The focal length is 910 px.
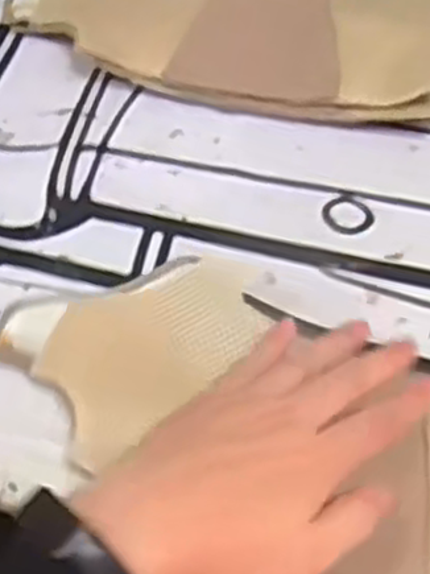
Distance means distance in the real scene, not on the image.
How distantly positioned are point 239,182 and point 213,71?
3.30 inches

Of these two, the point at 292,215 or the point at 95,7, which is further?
the point at 95,7

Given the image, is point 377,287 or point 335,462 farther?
point 377,287

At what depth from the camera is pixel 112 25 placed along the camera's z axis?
1.991 feet

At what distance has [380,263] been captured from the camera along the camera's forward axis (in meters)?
0.537

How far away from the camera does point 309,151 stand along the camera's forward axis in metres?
0.594

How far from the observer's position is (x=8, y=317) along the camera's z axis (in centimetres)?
50.0

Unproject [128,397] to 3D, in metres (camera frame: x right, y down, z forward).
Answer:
(-0.043, 0.055, 0.451)

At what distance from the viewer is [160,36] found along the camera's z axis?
60.9cm

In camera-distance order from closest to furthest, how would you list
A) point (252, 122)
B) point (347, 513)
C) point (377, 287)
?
point (347, 513) < point (377, 287) < point (252, 122)

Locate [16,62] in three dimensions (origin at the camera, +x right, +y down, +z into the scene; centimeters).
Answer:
(-13.8, -15.6, 62.9)

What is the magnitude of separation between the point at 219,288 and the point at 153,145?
136 mm

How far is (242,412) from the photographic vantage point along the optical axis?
42.4 centimetres

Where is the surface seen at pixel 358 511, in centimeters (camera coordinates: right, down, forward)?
(6.2, 9.8, 40.2)

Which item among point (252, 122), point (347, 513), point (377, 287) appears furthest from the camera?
point (252, 122)

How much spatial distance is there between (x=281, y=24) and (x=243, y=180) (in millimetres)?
119

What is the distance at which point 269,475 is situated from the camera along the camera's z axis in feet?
1.309

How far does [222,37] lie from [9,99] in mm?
148

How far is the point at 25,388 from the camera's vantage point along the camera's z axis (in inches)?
18.62

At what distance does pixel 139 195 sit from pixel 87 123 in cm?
7.2

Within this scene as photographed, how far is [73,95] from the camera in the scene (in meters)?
0.612

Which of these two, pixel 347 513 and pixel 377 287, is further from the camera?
pixel 377 287

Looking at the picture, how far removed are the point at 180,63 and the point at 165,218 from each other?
11.8 centimetres
